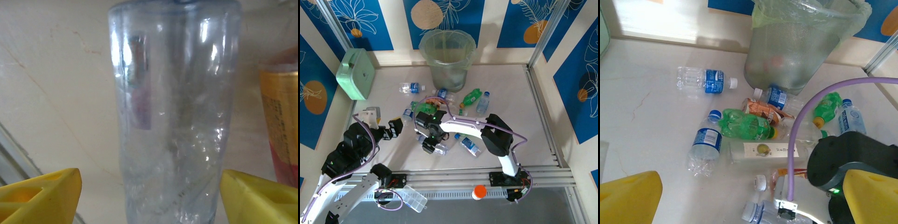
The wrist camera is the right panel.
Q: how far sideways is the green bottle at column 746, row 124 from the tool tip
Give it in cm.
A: left: 0.9
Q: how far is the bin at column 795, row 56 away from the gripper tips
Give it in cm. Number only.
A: 40.9
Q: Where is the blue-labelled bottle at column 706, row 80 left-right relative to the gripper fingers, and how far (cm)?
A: left: 11.5
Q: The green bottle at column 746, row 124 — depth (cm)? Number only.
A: 38.1
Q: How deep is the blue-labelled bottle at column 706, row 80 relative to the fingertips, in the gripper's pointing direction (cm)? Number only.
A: 39.2
